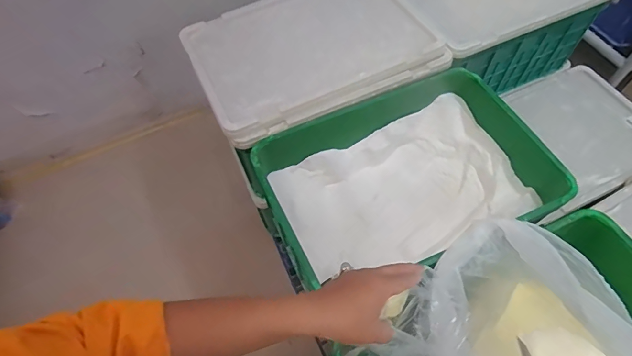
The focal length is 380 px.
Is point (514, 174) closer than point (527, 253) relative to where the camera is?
No

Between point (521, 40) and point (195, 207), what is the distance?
182.2 centimetres

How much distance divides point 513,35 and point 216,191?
165.3 cm

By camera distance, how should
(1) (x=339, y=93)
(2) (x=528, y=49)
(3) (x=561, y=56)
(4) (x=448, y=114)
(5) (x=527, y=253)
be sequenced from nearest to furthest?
(5) (x=527, y=253)
(1) (x=339, y=93)
(4) (x=448, y=114)
(2) (x=528, y=49)
(3) (x=561, y=56)

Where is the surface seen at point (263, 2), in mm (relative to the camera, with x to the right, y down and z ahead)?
(-157, -524, 1124)

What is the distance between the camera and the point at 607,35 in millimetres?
1691

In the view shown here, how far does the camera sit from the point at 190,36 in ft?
3.54

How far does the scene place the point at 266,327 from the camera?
15.81 inches

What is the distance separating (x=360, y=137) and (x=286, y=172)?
0.726 ft

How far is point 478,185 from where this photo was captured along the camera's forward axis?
3.298 feet

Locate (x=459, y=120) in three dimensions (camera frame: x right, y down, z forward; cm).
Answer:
(39.7, -15.9, 103.7)

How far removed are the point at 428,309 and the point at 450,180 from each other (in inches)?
21.21

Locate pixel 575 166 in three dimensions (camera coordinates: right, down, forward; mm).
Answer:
(786, -34, 1139)

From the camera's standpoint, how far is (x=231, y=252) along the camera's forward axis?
2235mm

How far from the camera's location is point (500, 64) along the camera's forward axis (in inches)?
45.43

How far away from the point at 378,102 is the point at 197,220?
162.4cm

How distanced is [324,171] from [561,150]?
0.75 metres

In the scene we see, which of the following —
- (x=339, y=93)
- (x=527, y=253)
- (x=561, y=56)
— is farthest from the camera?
(x=561, y=56)

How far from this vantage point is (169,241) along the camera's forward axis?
2170 mm

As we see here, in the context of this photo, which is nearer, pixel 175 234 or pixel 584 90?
pixel 584 90

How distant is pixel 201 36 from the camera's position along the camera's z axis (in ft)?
3.57

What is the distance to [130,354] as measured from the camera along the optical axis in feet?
1.18

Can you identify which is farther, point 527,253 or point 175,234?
point 175,234
